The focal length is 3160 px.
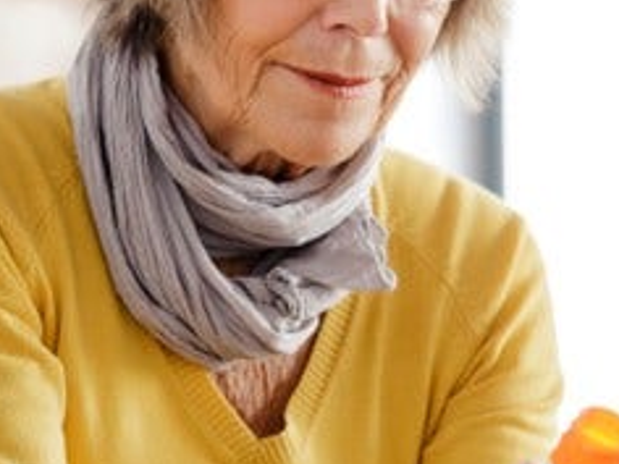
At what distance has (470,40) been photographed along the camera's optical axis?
1.88 m

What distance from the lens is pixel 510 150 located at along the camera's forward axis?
539cm

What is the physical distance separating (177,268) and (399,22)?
184 mm

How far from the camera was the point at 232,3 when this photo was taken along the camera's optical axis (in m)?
1.75

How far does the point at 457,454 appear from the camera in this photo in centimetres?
185

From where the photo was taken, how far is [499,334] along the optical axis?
191cm

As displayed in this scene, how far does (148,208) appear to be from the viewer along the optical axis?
5.80ft

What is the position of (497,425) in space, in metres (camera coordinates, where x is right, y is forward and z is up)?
(0.11, 1.87, -0.11)

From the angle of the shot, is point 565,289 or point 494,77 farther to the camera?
point 565,289

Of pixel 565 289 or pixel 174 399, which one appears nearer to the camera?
pixel 174 399

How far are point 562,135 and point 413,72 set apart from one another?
11.6 feet

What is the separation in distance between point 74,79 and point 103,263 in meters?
0.12

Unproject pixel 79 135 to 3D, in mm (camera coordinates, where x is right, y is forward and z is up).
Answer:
(-132, 1813, 56)

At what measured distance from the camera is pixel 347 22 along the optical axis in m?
1.72

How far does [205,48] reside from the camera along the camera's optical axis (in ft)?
5.83

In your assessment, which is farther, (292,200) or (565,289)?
(565,289)

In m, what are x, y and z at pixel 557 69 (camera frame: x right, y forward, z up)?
(0.41, 5.28, 0.27)

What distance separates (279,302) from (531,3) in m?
3.52

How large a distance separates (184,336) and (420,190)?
241mm

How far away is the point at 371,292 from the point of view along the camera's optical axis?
1.88m

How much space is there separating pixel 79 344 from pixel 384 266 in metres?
0.19
